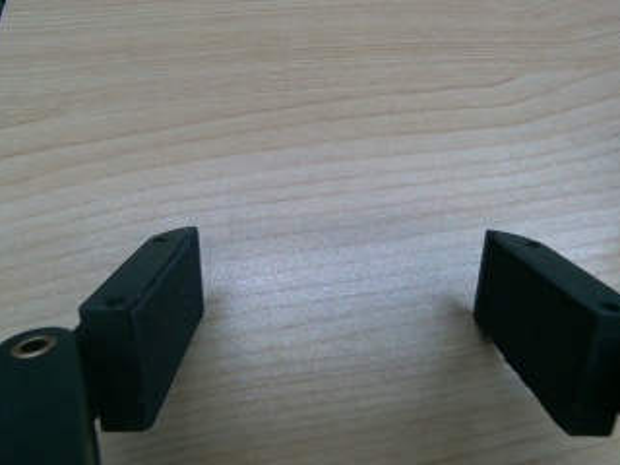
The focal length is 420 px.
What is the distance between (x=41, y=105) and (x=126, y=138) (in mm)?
36

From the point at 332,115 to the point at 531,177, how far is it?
65mm

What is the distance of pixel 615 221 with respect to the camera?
0.123 m

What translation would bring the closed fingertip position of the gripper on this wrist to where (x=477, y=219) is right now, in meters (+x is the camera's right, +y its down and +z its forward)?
(0.041, -0.011, 0.009)

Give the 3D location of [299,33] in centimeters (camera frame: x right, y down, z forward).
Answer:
(-0.4, -7.6, 16.0)

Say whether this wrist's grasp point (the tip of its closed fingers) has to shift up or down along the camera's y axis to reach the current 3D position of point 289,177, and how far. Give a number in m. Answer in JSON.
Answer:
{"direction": "up", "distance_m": 0.024}

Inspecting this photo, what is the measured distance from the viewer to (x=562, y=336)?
0.070m

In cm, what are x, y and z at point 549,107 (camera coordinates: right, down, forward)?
(8.1, -4.3, 14.4)

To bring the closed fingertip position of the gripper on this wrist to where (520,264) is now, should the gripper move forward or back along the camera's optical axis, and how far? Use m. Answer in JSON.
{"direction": "back", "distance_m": 0.034}

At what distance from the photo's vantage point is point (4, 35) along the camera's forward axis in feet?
0.520

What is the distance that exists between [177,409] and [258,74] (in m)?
0.111

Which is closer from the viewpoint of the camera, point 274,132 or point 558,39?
point 274,132

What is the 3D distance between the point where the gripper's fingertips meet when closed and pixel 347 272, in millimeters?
5

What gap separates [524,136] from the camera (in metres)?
0.138

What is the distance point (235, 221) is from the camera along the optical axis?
12.1 cm

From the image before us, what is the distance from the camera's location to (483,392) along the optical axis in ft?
0.330

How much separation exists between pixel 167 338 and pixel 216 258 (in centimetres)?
4.4

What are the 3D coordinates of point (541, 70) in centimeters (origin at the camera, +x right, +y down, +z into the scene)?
(8.4, -5.9, 15.3)

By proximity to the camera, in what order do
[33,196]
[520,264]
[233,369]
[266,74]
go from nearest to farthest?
1. [520,264]
2. [233,369]
3. [33,196]
4. [266,74]

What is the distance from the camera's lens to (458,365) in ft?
0.339

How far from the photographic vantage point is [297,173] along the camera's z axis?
12.9 centimetres

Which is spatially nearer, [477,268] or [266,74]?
[477,268]

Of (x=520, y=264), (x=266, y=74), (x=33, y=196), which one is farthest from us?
(x=266, y=74)

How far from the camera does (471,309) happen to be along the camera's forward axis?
11.1 cm

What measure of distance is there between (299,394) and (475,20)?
15.5 centimetres

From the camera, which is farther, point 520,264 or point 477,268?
point 477,268

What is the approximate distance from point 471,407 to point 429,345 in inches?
0.65
